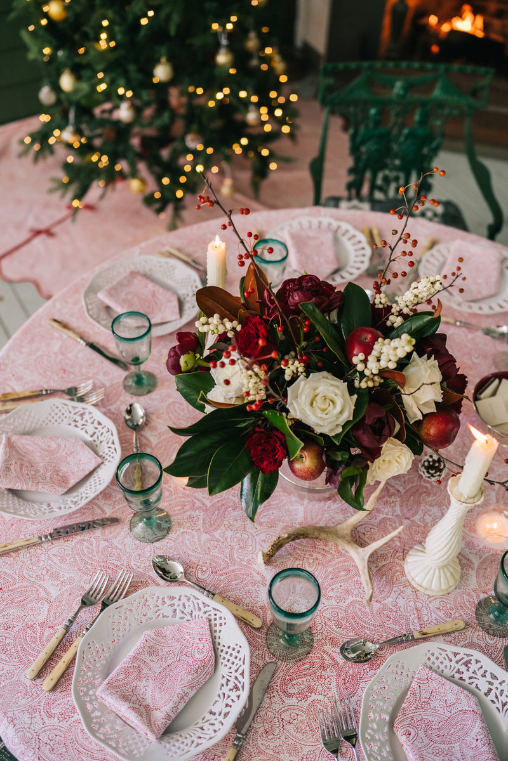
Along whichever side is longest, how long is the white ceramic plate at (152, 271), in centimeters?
22.4 cm
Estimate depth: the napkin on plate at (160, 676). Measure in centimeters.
104.0 cm
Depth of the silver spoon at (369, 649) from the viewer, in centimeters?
109.7 cm
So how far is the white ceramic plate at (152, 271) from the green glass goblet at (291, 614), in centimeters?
79.0 cm
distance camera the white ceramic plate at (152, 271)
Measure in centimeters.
159.1 cm
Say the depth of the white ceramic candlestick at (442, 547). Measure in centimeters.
114.2 cm
